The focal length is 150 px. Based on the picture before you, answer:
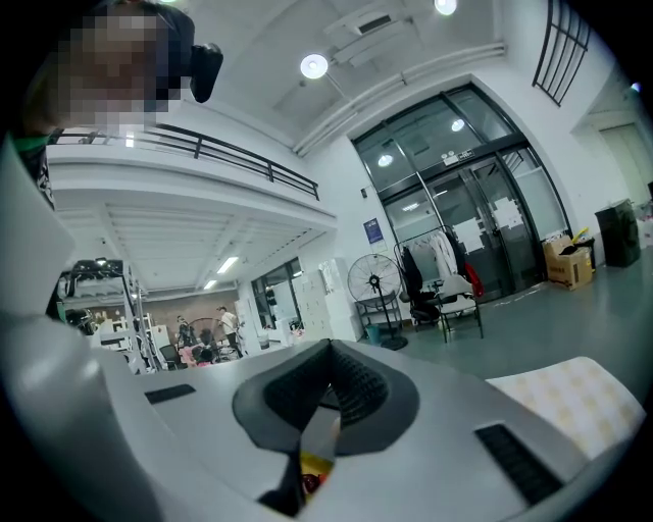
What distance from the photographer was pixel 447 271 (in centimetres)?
213.7

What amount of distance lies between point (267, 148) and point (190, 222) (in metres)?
2.412

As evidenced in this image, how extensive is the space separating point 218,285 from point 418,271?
6857mm

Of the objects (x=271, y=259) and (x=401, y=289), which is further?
(x=271, y=259)

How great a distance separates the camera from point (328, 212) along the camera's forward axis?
3.288 metres

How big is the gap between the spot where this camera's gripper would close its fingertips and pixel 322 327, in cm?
360.1

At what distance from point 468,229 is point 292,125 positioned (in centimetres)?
536.8

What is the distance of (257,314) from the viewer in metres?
6.057

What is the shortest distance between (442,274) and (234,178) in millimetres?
3455

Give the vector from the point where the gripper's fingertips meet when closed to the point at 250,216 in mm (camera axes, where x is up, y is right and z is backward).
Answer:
(754, -1201, -2012)

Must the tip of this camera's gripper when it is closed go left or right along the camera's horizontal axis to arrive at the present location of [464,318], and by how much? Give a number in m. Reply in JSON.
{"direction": "right", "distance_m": 2.298}

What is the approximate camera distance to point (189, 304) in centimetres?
455.6

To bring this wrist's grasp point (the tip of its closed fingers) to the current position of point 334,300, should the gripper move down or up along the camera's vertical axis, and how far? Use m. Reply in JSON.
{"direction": "down", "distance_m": 0.710}

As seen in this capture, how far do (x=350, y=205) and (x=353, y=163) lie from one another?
3.492 ft

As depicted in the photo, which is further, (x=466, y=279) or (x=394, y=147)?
(x=394, y=147)

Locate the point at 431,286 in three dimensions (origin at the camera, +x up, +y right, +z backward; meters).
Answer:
(-0.494, 2.065, -2.815)

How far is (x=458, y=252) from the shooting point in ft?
6.731

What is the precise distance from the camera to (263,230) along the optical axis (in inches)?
128.46

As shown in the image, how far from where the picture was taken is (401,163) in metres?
2.976

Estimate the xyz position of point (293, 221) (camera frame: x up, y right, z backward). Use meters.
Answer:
(0.741, -0.666, -2.667)

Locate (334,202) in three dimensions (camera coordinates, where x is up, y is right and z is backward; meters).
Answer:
(1.476, 0.090, -3.590)

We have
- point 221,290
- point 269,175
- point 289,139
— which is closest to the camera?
point 269,175

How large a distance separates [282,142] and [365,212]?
3.000 m

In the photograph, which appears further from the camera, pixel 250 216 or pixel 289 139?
pixel 289 139

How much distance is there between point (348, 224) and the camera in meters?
3.394

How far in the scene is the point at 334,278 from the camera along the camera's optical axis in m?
3.248

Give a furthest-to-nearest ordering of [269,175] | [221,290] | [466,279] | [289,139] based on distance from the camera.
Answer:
[221,290]
[289,139]
[269,175]
[466,279]
